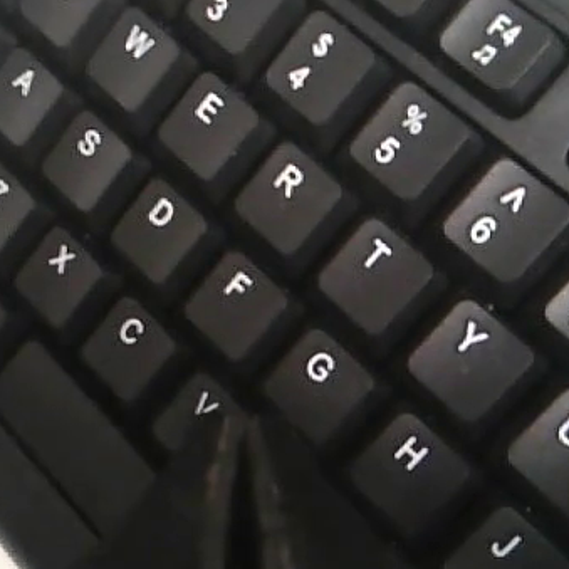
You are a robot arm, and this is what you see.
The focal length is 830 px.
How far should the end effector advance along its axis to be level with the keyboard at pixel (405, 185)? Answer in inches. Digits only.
1.0
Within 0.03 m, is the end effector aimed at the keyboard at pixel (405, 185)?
No.
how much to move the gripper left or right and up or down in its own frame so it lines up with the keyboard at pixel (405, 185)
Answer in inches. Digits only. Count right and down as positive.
(1.0, -1.7)
